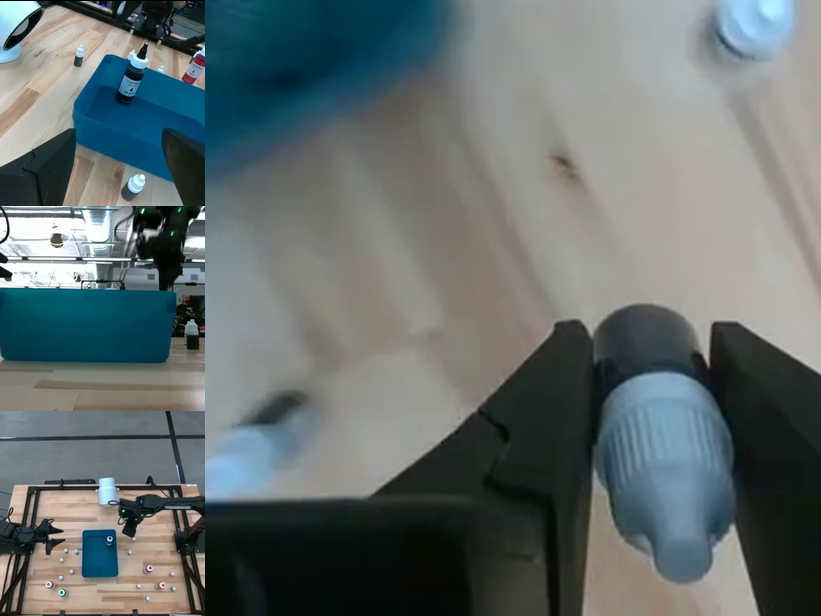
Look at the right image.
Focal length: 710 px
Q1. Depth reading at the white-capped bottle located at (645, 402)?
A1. 8.2cm

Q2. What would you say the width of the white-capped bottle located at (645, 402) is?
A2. 1.6cm

